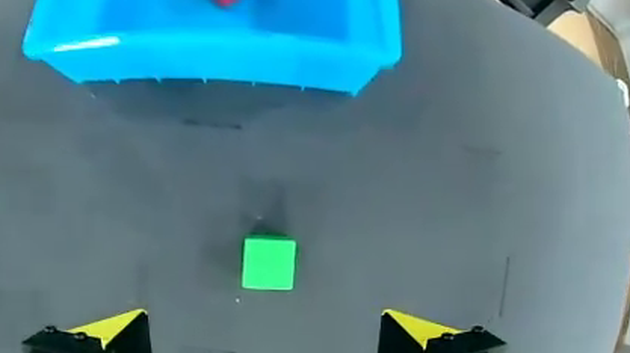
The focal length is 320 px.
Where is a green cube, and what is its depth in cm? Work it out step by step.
Location: (268, 255)
Endpoints: (242, 263), (295, 263)
Span in pixels = 295 - 242 = 53 px
Real span ~ 3.0 cm
Distance from the camera = focal length * real span / span in pixels = 320 * 3.0 / 53 = 18.1 cm
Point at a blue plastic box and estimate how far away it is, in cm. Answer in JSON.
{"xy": [123, 11], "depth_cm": 20.1}
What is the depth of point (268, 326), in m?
0.207
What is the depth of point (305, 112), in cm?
21.1
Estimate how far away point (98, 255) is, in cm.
19.9
